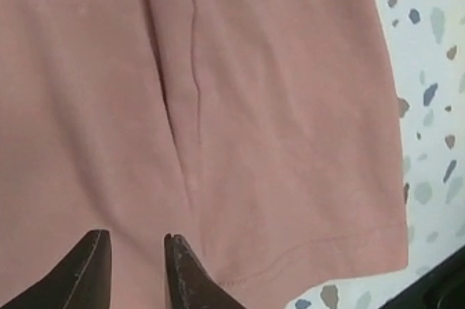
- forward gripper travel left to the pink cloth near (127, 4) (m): 0.108
